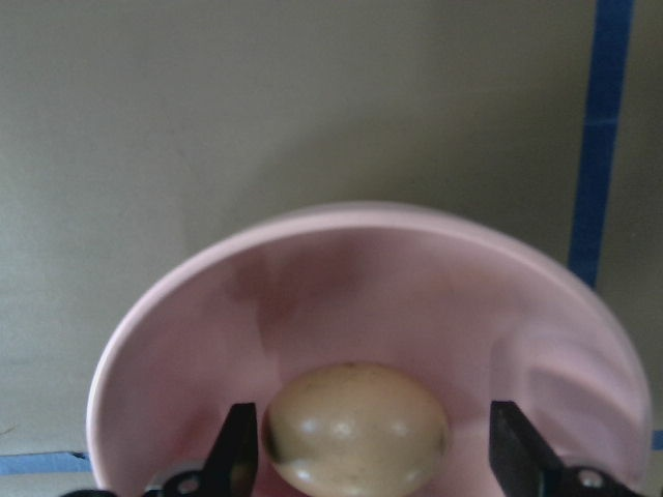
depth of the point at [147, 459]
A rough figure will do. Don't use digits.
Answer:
Thirteen centimetres.
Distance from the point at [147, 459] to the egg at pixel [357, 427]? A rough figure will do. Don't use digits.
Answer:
Six centimetres.
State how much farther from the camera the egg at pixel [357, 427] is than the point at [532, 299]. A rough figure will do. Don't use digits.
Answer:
Two centimetres.
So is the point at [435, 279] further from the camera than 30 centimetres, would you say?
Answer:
No.
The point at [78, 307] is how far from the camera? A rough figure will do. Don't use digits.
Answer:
Sixteen centimetres.
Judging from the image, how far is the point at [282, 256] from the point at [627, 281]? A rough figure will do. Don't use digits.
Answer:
Eleven centimetres.
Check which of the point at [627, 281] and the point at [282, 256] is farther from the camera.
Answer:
The point at [627, 281].
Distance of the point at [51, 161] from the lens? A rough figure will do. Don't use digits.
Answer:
Fifteen centimetres.
